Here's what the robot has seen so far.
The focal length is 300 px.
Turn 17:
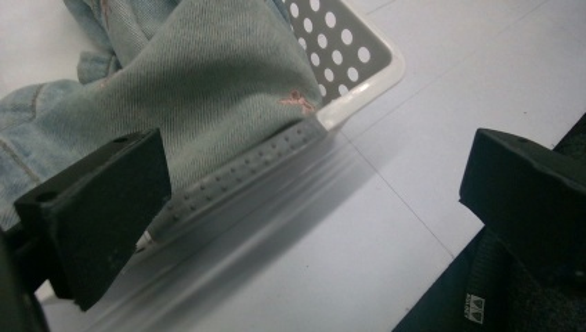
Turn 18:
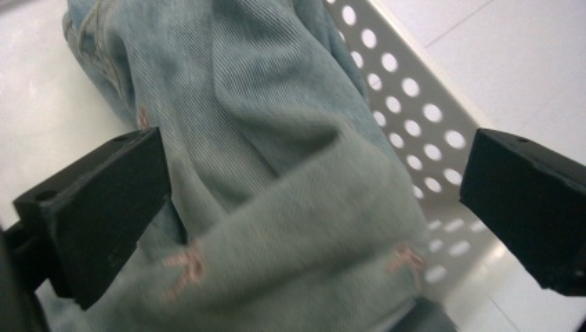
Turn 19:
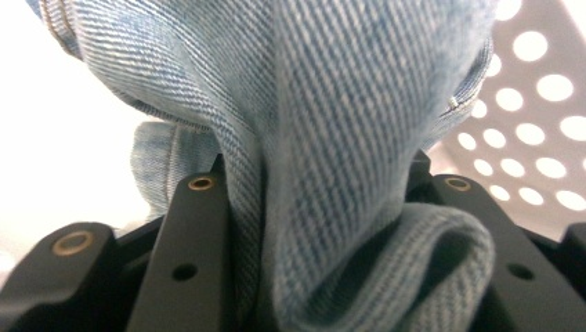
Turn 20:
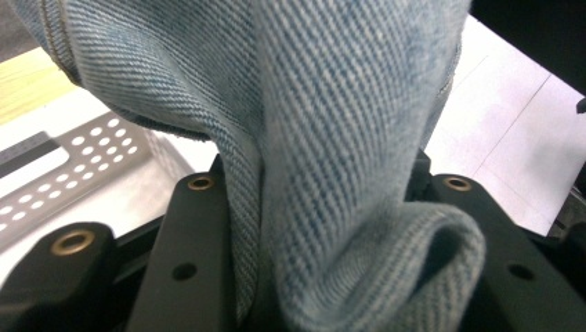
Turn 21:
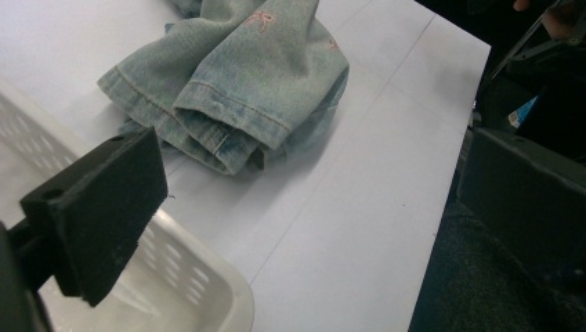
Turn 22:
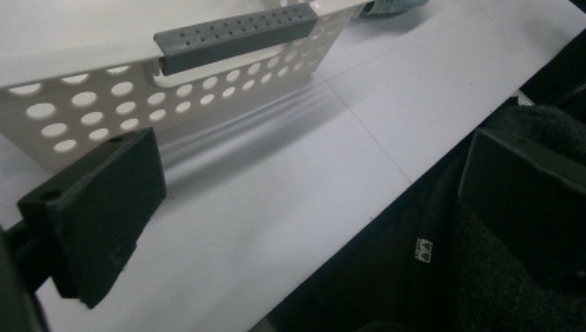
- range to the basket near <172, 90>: 0.149m
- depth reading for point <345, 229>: 0.193m
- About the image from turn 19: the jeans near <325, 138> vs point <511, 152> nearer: the jeans near <325, 138>
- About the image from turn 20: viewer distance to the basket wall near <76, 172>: 0.279m
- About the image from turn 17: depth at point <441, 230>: 0.208m
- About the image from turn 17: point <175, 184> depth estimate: 0.117m
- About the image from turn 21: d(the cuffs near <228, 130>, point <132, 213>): 0.125m
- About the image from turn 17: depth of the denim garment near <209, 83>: 0.126m
